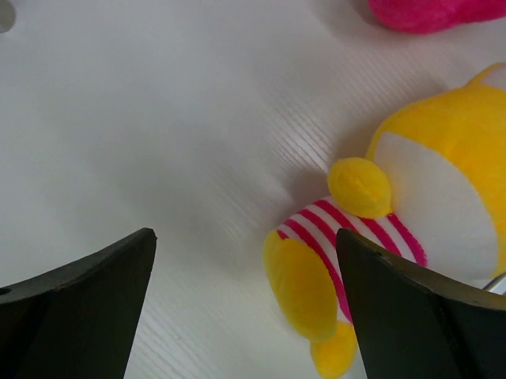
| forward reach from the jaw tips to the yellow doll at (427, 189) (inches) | 1.0 |
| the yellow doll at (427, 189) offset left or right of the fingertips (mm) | right: 97 |
